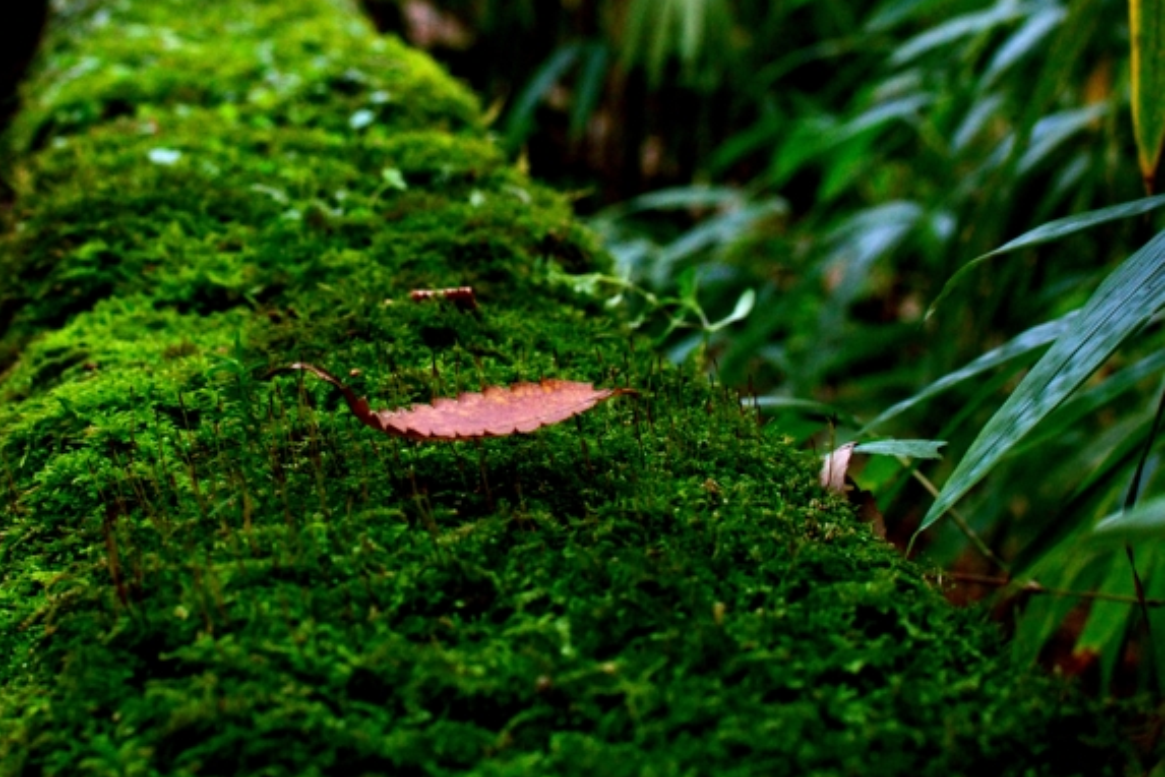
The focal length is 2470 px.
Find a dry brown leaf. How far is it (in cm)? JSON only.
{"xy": [476, 409], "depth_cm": 67.5}
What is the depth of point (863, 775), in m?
0.542
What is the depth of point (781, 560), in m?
0.617
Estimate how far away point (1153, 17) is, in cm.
71.0
